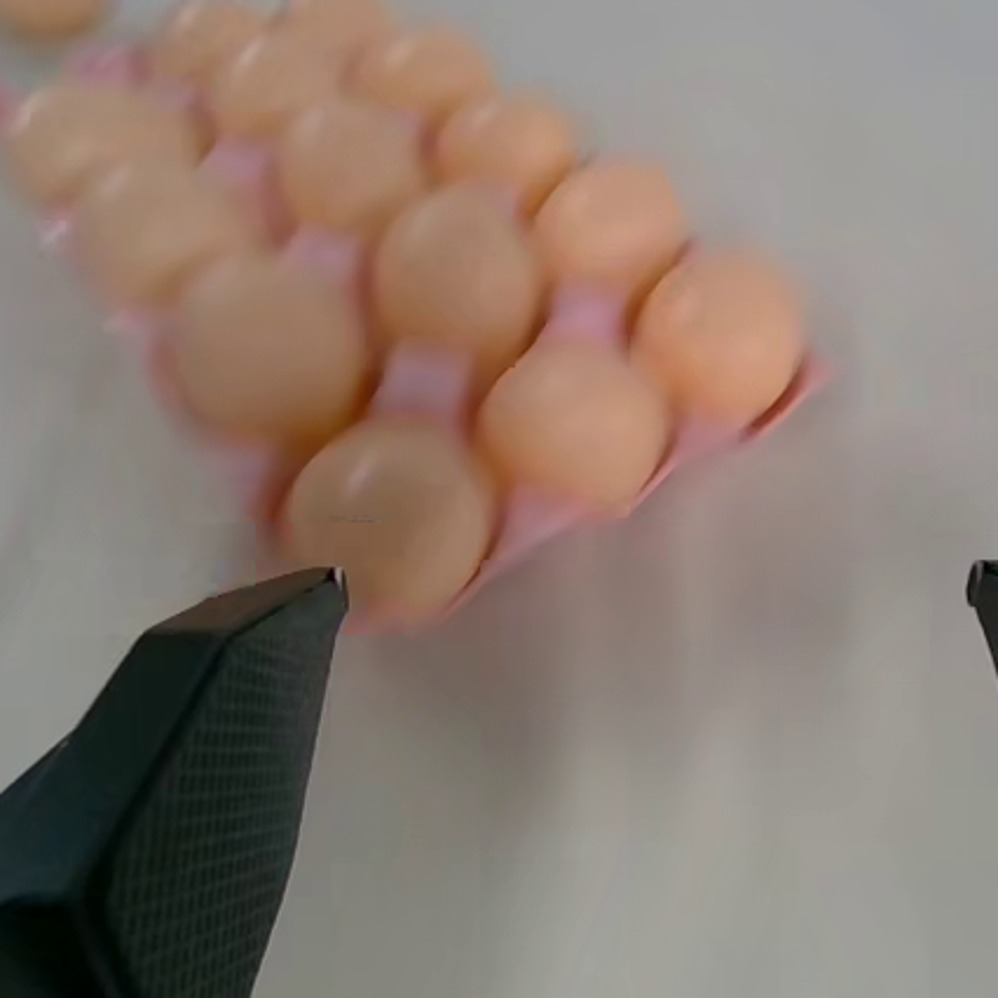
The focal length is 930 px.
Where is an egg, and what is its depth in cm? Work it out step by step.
Location: (720, 322)
Opposite edges: (668, 275), (784, 391)
Size in pixels = sqrt((784 - 668)**2 + (391 - 275)**2) = 164 px
Real size ~ 3.7 cm
Distance = focal length * real size / size in pixels = 930 * 3.7 / 164 = 21.0 cm
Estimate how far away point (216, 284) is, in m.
0.187
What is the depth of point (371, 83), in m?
0.258
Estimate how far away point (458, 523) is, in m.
0.172
